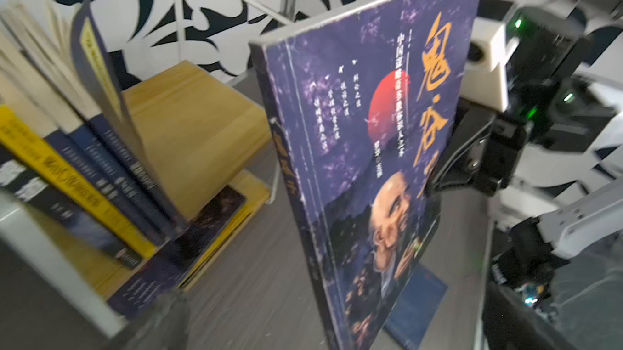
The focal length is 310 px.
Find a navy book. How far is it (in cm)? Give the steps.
Location: (422, 294)
Edges: (398, 343), (434, 275)
Apparent size = √((434 - 398)² + (343 - 275)²) = 77 px
True size ≈ 13.6 cm
Distance = focal length × true size / apparent size = 310 × 13.6 / 77 = 54.8 cm
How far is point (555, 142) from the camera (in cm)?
32.4
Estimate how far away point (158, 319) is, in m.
0.078
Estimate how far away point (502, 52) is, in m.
0.220
